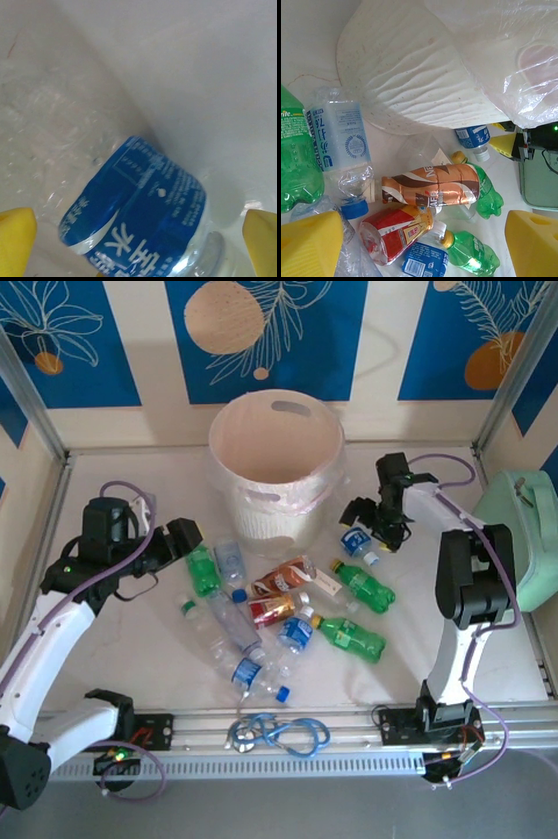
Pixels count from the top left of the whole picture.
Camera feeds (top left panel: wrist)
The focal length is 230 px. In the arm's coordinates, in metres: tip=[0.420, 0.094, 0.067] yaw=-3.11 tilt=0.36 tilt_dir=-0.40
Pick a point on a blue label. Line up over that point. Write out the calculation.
Blue label: pixel (138, 214)
Where the gripper would land: (139, 219)
Gap right in the image: about 0.001 m
Gap up in the image: about 0.008 m
Image right, in the arm's axes = (cos(yaw), sin(yaw)) = (cos(-3.11), sin(-3.11)) = (-1.000, -0.032)
Image up, in the arm's axes = (-sin(yaw), cos(yaw)) = (0.032, -1.000)
Move = gap right * image right + gap up * image up = 0.001 * (-1.000, -0.032) + 0.008 * (0.032, -1.000) = (-0.001, -0.008) m
Goal = tip + move = (0.420, 0.094) + (-0.001, -0.008) = (0.419, 0.086) m
Length of the move = sqrt((-0.001)^2 + (-0.008)^2) = 0.008 m
Lined up before the move (within 0.02 m)? 0.008 < 0.02, so yes
